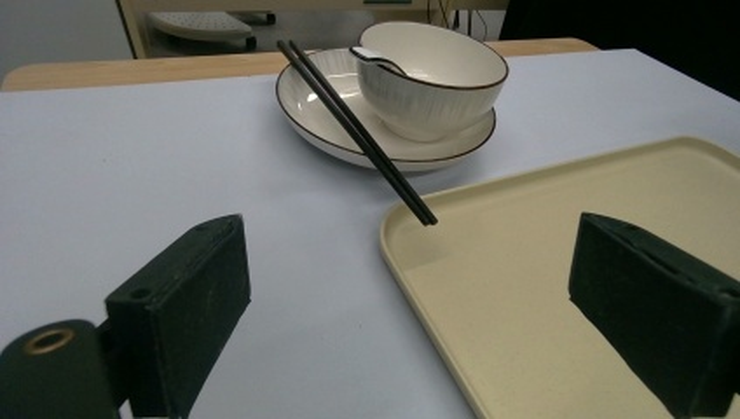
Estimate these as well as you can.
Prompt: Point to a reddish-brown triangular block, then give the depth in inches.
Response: Reddish-brown triangular block not visible.

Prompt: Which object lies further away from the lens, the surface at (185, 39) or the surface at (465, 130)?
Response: The surface at (185, 39).

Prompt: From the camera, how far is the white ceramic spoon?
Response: Roughly 9.0 inches.

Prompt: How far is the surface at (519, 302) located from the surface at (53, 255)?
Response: Roughly 10.2 inches.

